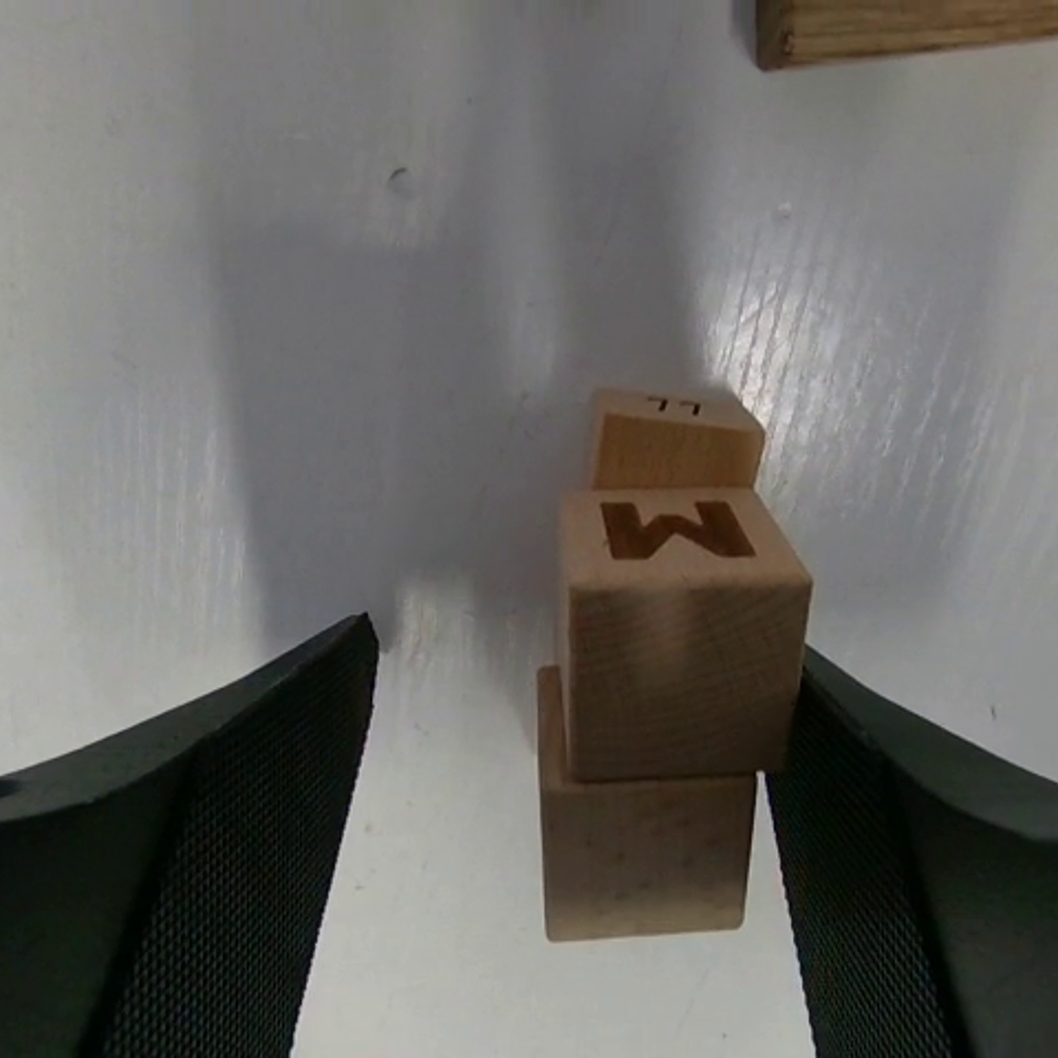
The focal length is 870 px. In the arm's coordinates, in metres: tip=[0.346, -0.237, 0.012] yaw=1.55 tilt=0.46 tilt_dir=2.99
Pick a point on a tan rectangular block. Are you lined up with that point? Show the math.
Tan rectangular block: pixel (644, 858)
Going straight down, the gripper lands at: (559, 636)
Offset right in the image ≈ 0.011 m
Offset up in the image ≈ -0.014 m
Image right, in the arm's axes = (cos(yaw), sin(yaw)) = (cos(1.55), sin(1.55)) = (0.021, 1.000)
Image up, in the arm's axes = (-sin(yaw), cos(yaw)) = (-1.000, 0.021)
Move = offset right × image right + offset up × image up = 0.011 × (0.021, 1.000) + (-0.014) × (-1.000, 0.021) = (0.014, 0.011) m
Target = tip + move = (0.346, -0.237) + (0.014, 0.011) = (0.360, -0.226) m
Length of the move = √(0.014² + 0.011²) = 0.018 m
Lined up (within 0.02 m)? 0.018 < 0.02, so yes
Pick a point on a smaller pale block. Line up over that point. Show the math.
Smaller pale block: pixel (653, 439)
Going straight down, the gripper lands at: (559, 636)
Offset right in the image ≈ 0.013 m
Offset up in the image ≈ 0.038 m
Image right, in the arm's axes = (cos(yaw), sin(yaw)) = (cos(1.55), sin(1.55)) = (0.021, 1.000)
Image up, in the arm's axes = (-sin(yaw), cos(yaw)) = (-1.000, 0.021)
Move = offset right × image right + offset up × image up = 0.013 × (0.021, 1.000) + 0.038 × (-1.000, 0.021) = (-0.038, 0.014) m
Target = tip + move = (0.346, -0.237) + (-0.038, 0.014) = (0.308, -0.223) m
Length of the move = √((-0.038)² + 0.014²) = 0.040 m
Already lined up (within 0.02 m)? 0.040 ≥ 0.02, so no
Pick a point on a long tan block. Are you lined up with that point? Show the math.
Long tan block: pixel (801, 31)
Going straight down, the gripper lands at: (559, 636)
Offset right in the image ≈ 0.030 m
Offset up in the image ≈ 0.091 m
Image right, in the arm's axes = (cos(yaw), sin(yaw)) = (cos(1.55), sin(1.55)) = (0.021, 1.000)
Image up, in the arm's axes = (-sin(yaw), cos(yaw)) = (-1.000, 0.021)
Move = offset right × image right + offset up × image up = 0.030 × (0.021, 1.000) + 0.091 × (-1.000, 0.021) = (-0.090, 0.032) m
Target = tip + move = (0.346, -0.237) + (-0.090, 0.032) = (0.256, -0.205) m
Length of the move = √((-0.090)² + 0.032²) = 0.096 m
Lined up (within 0.02 m)? 0.096 ≥ 0.02, so no
